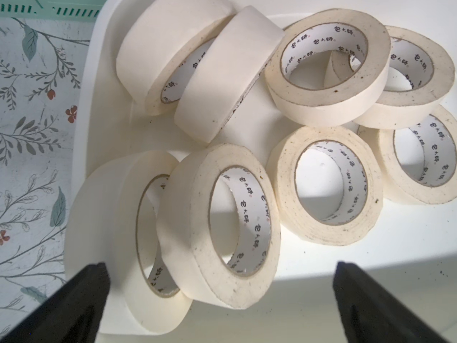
1. Check whether the storage box at (433, 259) lies right of the TCP. Return a boolean.
True
2. How far does the storage box at (433, 259) lie from the point of view of this shot?
It's 28.0 centimeters away.
